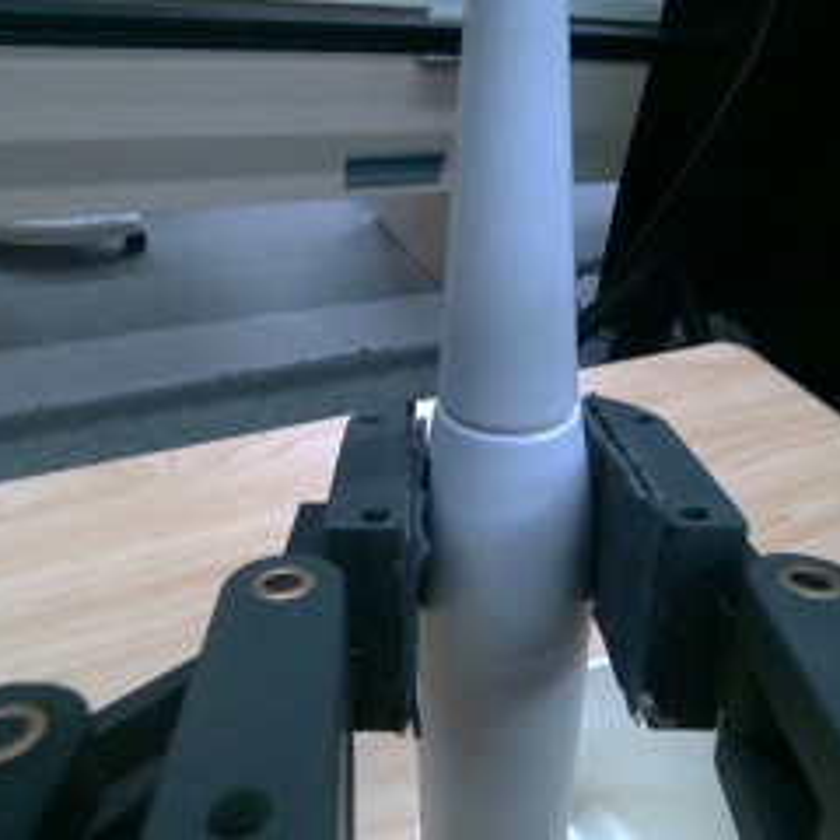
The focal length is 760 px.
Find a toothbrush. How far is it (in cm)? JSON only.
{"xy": [505, 621], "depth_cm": 9.4}
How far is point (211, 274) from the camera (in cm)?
185.9
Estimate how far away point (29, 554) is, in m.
0.39
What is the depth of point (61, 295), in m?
1.71
